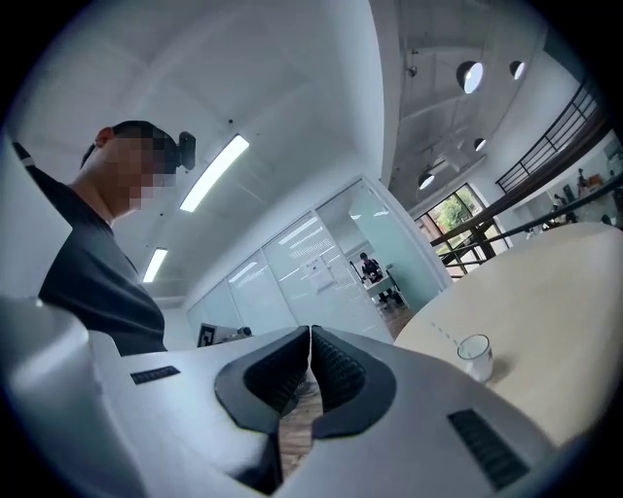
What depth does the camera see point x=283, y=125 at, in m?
1.824 metres

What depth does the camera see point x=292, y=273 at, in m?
2.125 metres

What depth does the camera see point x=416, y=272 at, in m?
1.826 metres

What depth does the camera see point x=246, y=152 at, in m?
1.946 metres

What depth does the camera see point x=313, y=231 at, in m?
2.115 metres

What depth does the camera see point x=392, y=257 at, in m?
2.233 metres

